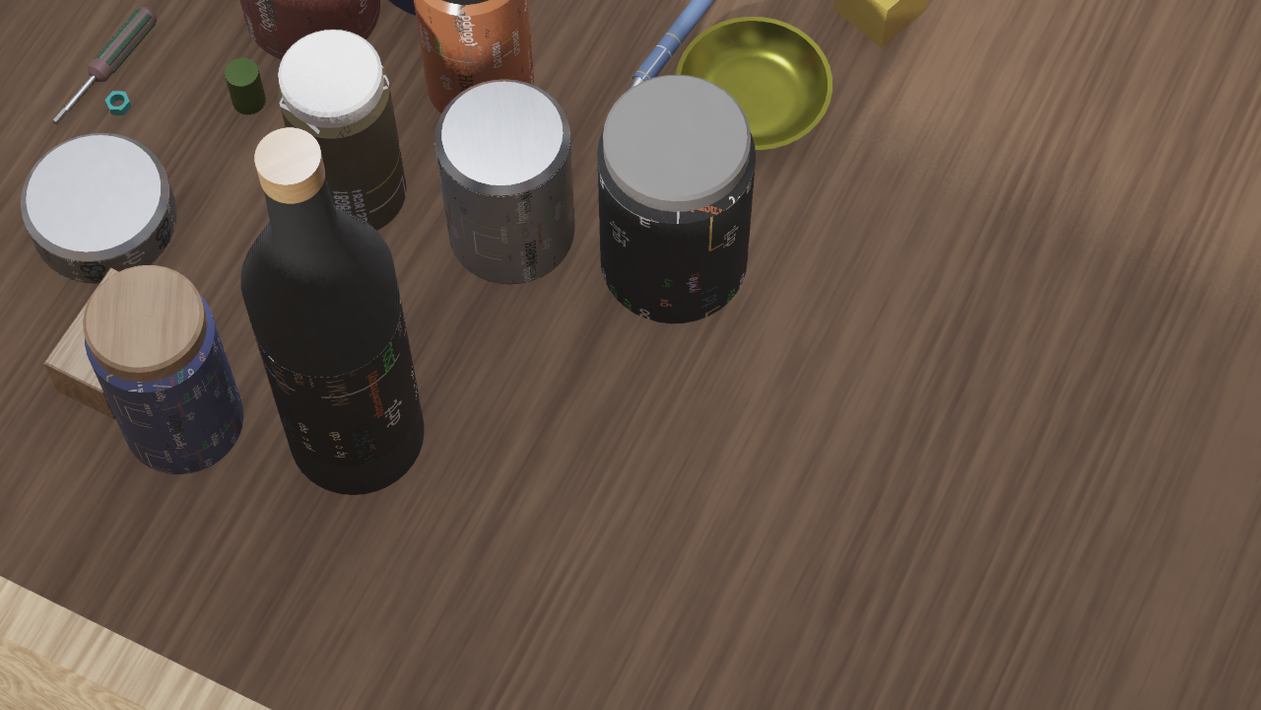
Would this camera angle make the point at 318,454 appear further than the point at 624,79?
No

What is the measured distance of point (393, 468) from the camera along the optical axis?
135.5 centimetres

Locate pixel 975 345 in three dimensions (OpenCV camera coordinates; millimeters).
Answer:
(197, -5, 1407)

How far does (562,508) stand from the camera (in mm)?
1363

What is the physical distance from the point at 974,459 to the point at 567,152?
0.931 feet

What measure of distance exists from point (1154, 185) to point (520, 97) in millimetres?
384

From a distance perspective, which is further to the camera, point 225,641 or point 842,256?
point 842,256

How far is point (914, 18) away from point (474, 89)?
0.998 ft

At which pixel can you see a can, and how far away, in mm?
(99, 206), 1409 mm

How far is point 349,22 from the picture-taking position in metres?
1.46

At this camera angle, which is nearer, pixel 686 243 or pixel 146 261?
pixel 686 243

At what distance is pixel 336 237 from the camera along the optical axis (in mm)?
1169

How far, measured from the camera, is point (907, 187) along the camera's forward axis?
145.3cm

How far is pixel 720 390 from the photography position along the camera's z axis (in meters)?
1.39

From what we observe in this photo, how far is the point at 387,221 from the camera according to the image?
1434mm

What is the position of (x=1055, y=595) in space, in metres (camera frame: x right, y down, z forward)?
(0.231, 0.130, 1.339)

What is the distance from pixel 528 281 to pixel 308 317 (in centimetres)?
25.2

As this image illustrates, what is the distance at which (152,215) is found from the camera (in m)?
1.41
